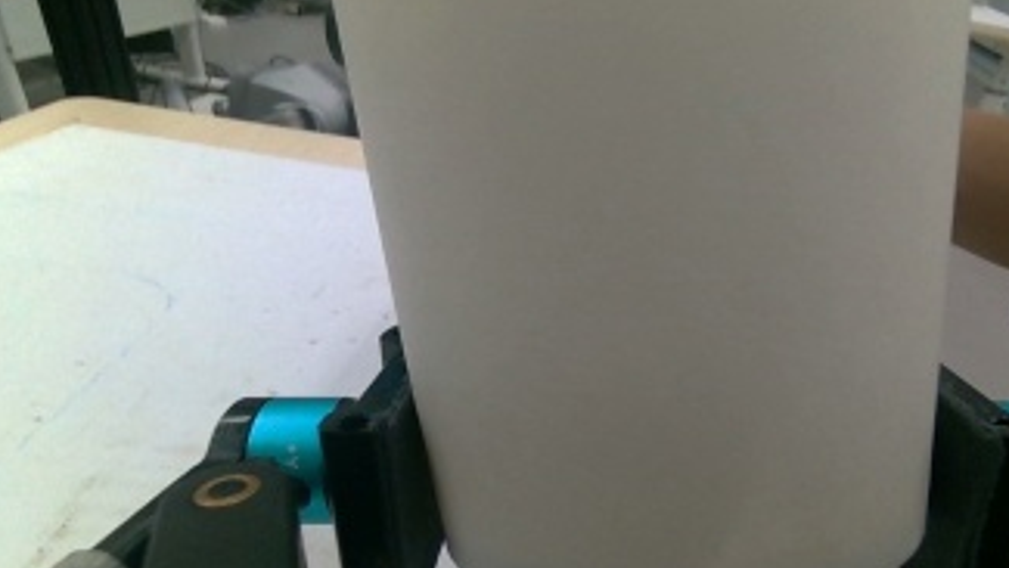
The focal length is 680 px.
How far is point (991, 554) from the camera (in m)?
0.078
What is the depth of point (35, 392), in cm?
28.7
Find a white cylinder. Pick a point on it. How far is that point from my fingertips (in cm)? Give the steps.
Where the fingertips would meet: pixel (647, 401), depth: about 11.4 cm
White cylinder: pixel (659, 150), depth: about 5.6 cm
Ahead = object depth - fingertip depth = 5.6 - 11.4 = -5.8 cm
Right of the fingertips: about -0.4 cm
Down from the fingertips: about -2.5 cm
Straight-line distance = sqrt(ahead^2 + right^2 + down^2) = sqrt((-5.8)^2 + (-0.4)^2 + (-2.5)^2) = 6.3 cm
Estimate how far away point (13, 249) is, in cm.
36.9
